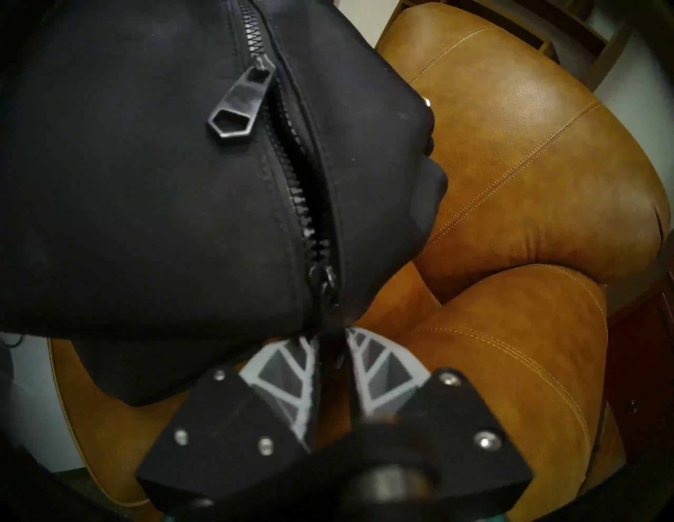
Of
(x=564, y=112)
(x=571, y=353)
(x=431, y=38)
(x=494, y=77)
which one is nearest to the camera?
(x=571, y=353)

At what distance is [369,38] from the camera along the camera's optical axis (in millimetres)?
1756

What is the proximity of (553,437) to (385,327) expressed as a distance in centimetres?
22.2

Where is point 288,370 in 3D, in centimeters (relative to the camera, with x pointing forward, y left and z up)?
(8.5, 1.5, -3.9)

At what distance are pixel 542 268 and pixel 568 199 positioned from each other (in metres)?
0.123

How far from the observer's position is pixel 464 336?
0.242 metres

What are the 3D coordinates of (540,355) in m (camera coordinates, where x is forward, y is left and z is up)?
(0.213, -0.197, -0.096)

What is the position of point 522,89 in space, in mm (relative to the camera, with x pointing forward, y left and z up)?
(389, -343, 301)

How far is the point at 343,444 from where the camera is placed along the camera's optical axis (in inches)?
2.12

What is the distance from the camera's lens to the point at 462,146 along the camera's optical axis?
0.438 m

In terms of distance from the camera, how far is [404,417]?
0.062 m

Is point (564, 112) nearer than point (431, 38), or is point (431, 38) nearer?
point (564, 112)

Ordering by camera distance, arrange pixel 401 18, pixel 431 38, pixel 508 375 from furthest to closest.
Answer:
pixel 401 18, pixel 431 38, pixel 508 375

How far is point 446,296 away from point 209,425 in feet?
1.651

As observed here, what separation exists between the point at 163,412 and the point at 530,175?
58.0cm

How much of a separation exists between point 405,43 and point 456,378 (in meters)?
0.706

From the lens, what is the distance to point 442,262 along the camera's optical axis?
18.77 inches

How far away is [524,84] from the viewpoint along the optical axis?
15.28 inches

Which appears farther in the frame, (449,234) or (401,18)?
(401,18)

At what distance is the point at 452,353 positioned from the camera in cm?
22.0

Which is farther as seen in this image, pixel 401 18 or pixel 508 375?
pixel 401 18

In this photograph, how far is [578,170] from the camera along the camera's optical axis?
1.139ft

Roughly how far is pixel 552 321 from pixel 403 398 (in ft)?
1.009
